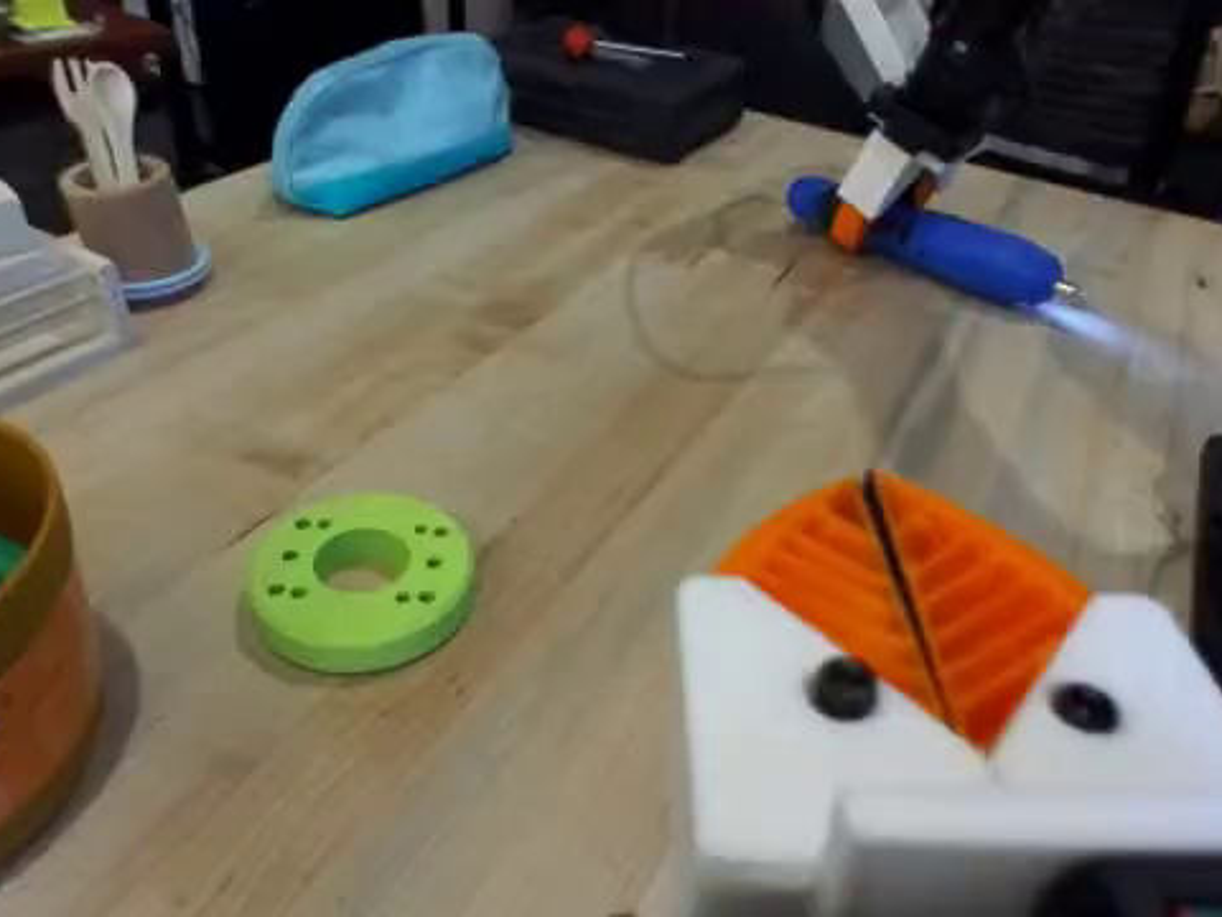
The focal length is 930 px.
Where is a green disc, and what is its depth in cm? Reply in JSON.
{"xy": [337, 627], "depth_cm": 34.4}
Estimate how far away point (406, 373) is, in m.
0.518
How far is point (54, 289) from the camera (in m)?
0.481
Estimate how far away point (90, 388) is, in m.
0.483
